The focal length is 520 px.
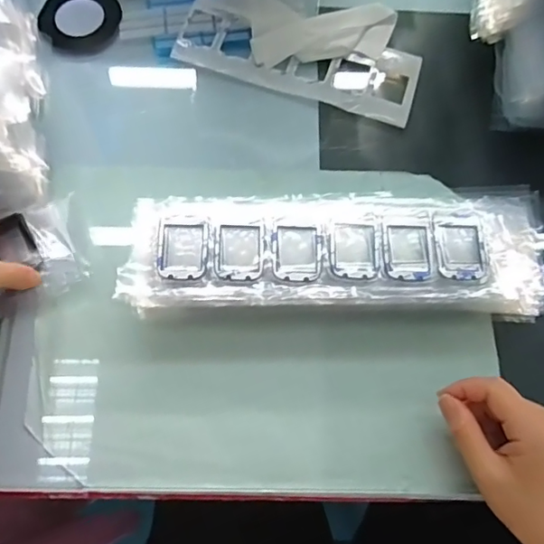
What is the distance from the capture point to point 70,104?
0.478 m

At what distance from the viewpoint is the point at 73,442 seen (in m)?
0.380

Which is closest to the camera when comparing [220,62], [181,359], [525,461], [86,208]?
[525,461]

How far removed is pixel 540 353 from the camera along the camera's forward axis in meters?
0.432

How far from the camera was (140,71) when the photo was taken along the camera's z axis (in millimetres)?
499

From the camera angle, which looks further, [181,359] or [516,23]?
[516,23]

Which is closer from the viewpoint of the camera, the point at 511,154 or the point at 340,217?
the point at 340,217

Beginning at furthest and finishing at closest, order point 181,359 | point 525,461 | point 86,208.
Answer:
1. point 86,208
2. point 181,359
3. point 525,461

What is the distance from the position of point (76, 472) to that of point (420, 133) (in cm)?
50.0

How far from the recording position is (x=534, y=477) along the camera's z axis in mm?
335

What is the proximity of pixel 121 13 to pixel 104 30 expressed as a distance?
2.8cm

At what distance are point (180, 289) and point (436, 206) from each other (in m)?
0.202

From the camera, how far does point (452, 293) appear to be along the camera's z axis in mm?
381

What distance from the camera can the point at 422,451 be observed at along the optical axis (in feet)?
1.279

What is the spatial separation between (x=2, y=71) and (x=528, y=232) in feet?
1.347

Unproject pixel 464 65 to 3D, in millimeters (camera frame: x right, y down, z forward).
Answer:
(202, -218, 574)

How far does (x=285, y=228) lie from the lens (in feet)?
1.279

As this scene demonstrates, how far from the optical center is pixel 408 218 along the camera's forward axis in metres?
0.398

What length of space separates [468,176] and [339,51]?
184 mm

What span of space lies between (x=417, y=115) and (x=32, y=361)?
49.2 cm

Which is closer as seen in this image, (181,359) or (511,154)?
(181,359)

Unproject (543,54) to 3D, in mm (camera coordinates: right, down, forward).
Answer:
(224, -179, 452)

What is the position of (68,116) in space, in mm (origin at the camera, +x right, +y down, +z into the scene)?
(-187, -141, 474)
